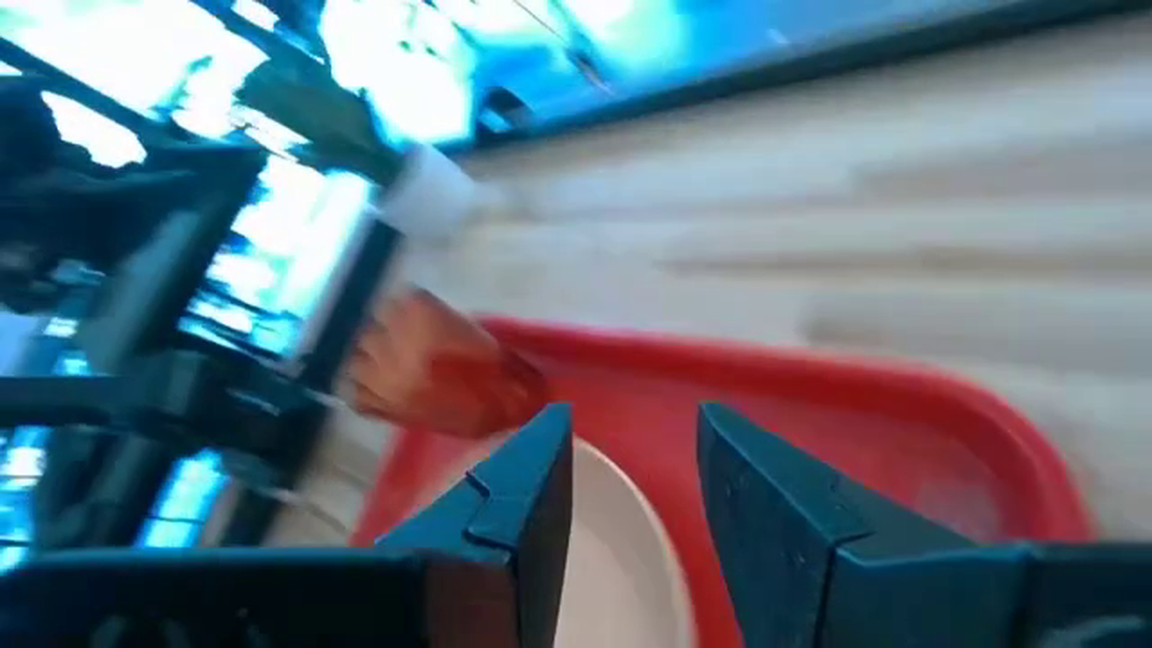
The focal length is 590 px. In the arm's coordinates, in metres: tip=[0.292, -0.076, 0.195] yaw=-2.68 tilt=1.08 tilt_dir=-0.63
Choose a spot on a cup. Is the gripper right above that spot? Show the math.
Cup: pixel (431, 377)
Spot straight below the gripper: (935, 564)
Offset right in the picture ≈ -0.234 m
Offset up in the picture ≈ 0.122 m
Picture right, in the arm's axes = (cos(yaw), sin(yaw)) = (cos(-2.68), sin(-2.68)) = (-0.895, -0.445)
Picture up, in the arm's axes = (-sin(yaw), cos(yaw)) = (0.445, -0.895)
Move = offset right × picture right + offset up × picture up = -0.234 × (-0.895, -0.445) + 0.122 × (0.445, -0.895) = (0.264, -0.005) m
New position = tip + move = (0.292, -0.076) + (0.264, -0.005) = (0.556, -0.081) m
Length of the move = √(0.264² + (-0.005)²) = 0.264 m
Lined up (within 0.02 m)? 0.264 ≥ 0.02, so no
